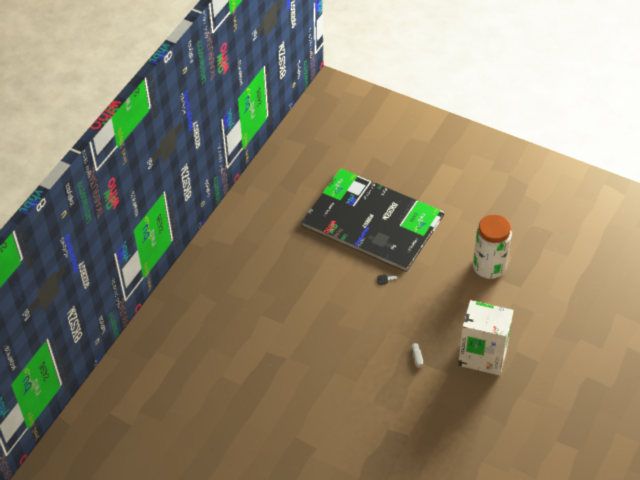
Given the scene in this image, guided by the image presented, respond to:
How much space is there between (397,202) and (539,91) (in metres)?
1.34

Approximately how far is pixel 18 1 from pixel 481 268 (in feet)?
7.17

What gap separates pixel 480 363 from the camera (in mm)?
2519

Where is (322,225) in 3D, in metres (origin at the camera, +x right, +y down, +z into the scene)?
(0.005, -0.029, 2.740)

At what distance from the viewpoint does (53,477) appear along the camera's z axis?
241.7 centimetres

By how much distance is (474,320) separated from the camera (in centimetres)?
245.2

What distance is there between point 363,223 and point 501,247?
30.3 centimetres

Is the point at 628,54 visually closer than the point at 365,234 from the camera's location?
No

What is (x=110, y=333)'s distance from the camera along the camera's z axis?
258.1 cm

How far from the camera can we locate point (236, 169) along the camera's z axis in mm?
2833

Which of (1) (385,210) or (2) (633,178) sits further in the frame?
(2) (633,178)

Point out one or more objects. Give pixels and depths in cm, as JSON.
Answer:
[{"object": "jar", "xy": [492, 246], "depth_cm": 258.2}]

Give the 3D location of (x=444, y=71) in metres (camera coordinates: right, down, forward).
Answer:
(0.367, -0.497, 4.031)

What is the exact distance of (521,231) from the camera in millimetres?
2740

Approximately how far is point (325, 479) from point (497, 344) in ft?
1.28

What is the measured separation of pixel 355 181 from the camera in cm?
281.0

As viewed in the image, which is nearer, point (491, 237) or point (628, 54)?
point (491, 237)

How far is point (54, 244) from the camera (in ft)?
7.40
